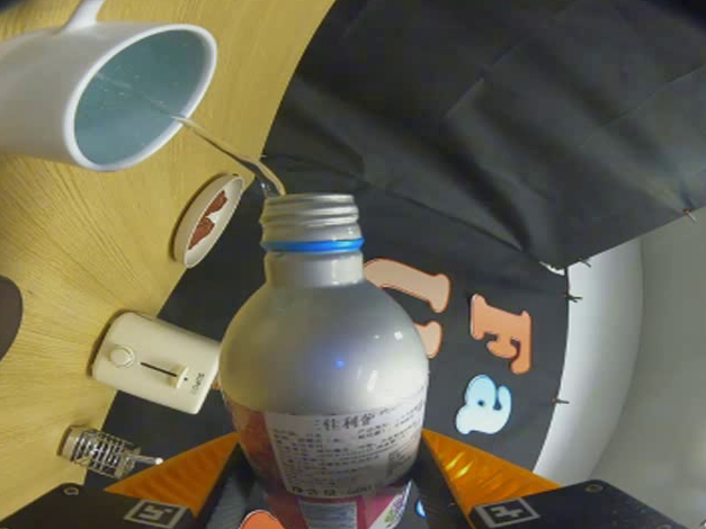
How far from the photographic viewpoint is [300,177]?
41.50 inches

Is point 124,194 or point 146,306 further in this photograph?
point 146,306

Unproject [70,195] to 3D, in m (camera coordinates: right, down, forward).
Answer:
(-0.211, -0.069, 0.216)

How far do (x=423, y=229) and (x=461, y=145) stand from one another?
323mm

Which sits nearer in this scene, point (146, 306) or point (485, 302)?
point (146, 306)

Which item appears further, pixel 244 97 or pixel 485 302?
pixel 485 302

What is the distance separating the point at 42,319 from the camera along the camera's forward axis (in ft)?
0.798

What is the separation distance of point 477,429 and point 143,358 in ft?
3.027

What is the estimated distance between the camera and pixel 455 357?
996mm

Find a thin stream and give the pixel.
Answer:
(223, 145)

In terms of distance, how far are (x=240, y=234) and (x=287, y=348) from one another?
0.889 meters

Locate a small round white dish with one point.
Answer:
(207, 220)

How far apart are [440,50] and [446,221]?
0.625m

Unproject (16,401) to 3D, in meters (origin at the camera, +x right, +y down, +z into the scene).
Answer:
(-0.320, 0.138, 0.214)

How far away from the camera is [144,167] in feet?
1.048

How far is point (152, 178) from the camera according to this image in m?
0.356

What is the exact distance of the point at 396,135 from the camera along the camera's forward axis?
3.043 feet

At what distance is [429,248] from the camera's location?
1103mm

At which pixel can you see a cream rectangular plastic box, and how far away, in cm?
(157, 361), 45.4 cm

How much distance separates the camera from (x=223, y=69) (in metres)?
0.340
